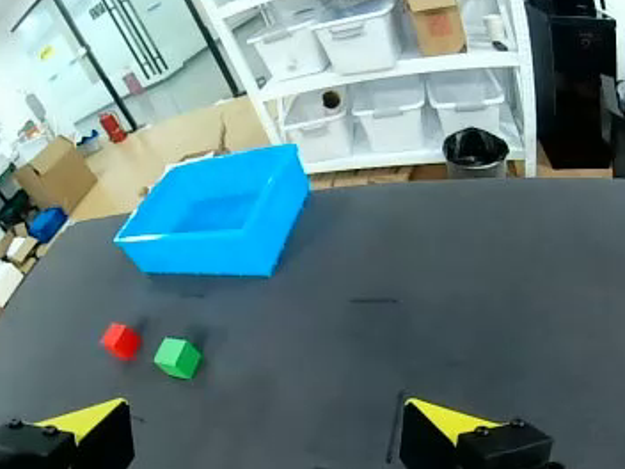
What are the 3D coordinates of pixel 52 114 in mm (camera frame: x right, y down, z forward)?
(-3193, -1616, 3727)

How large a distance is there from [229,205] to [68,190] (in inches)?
125.75

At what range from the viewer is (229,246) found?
387mm

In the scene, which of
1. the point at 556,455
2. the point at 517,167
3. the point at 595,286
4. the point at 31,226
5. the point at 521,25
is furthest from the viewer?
the point at 31,226

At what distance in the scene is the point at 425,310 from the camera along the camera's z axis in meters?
0.314

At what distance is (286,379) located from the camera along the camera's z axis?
30.8 cm

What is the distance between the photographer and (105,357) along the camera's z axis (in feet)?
1.306

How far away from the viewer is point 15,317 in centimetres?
55.8

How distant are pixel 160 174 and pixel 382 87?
1.789 meters

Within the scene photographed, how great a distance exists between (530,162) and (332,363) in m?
1.433

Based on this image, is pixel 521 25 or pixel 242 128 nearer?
pixel 521 25

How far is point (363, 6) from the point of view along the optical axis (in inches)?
48.17

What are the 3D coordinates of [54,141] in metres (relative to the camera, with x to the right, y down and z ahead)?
(-2.527, -1.010, 3.025)

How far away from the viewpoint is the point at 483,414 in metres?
0.228

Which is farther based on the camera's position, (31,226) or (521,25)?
(31,226)

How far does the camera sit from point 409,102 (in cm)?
143.3

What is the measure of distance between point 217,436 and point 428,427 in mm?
258

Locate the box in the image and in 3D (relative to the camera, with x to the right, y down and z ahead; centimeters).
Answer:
[217, 215], at (-13.9, -2.9, 54.3)
